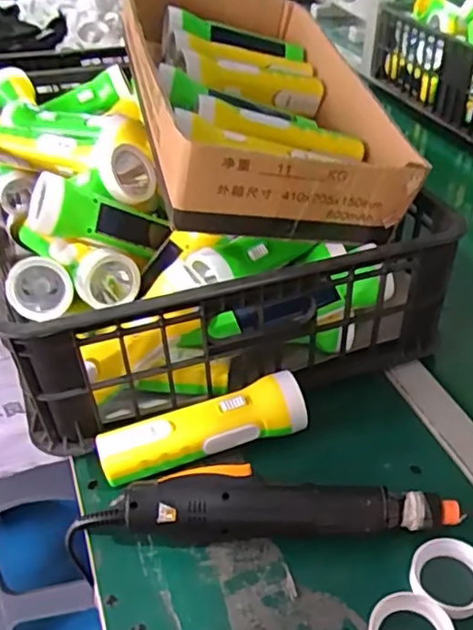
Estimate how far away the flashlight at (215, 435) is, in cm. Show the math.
Endpoints: (99, 464), (303, 396)
Real span: about 17.9 cm
Span in pixels = sqrt((303 - 99)^2 + (464 - 396)^2) = 215 px
Focal length: about 600 px
Depth = focal length * real span / span in pixels = 600 * 17.9 / 215 = 50.0 cm
